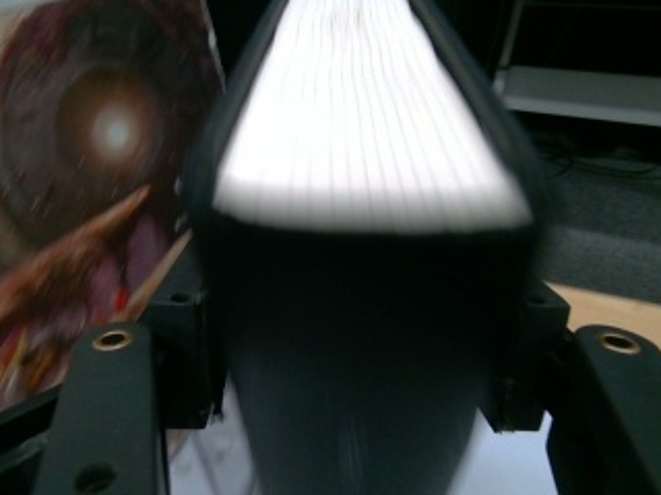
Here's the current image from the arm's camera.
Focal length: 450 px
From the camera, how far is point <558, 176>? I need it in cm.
It's 176 centimetres away.
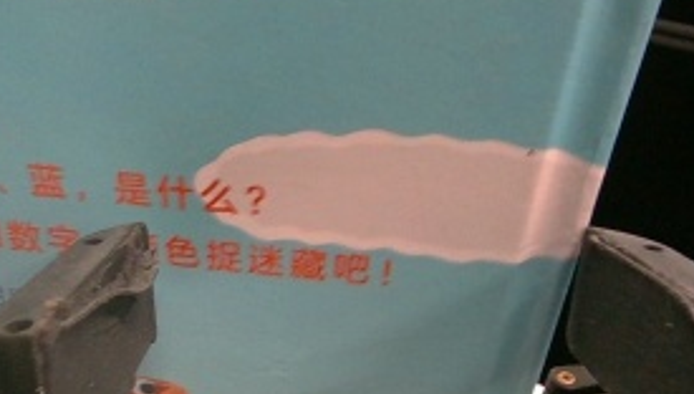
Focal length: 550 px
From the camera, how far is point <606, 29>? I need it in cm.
It's 9 centimetres away.
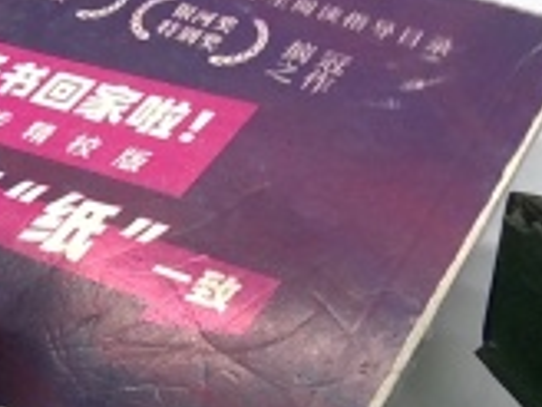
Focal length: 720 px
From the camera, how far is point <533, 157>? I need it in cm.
It's 17 centimetres away.
